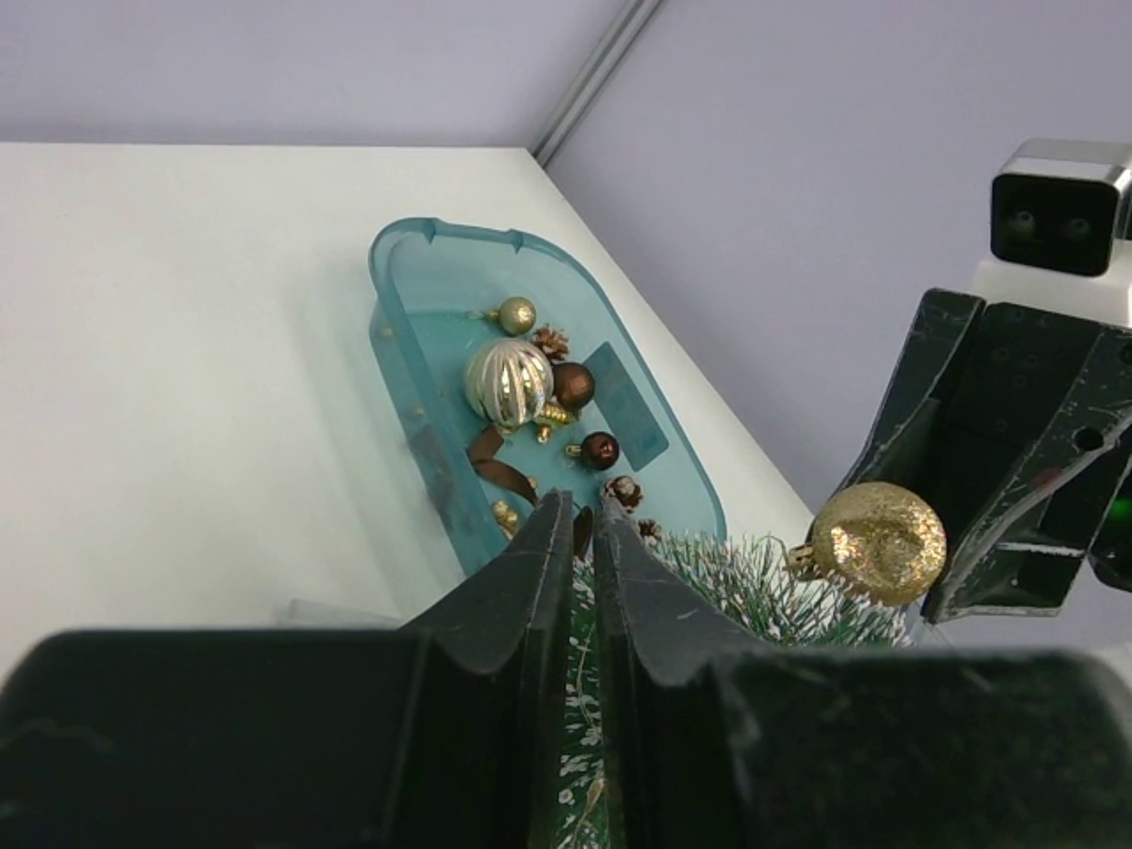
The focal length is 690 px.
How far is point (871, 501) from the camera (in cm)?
20.6
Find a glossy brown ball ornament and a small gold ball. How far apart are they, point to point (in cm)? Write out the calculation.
Glossy brown ball ornament: at (572, 375), depth ≈ 65.4 cm
Small gold ball: at (517, 319), depth ≈ 68.0 cm
Difference across the image ≈ 7.9 cm
Depth difference = 68.0 − 65.4 = 2.6 cm
Straight-line distance = √(difference across the image² + depth difference²) = √(7.9² + 2.6²) = 8.3 cm
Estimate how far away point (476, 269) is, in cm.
65.4
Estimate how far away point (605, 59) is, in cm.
87.5
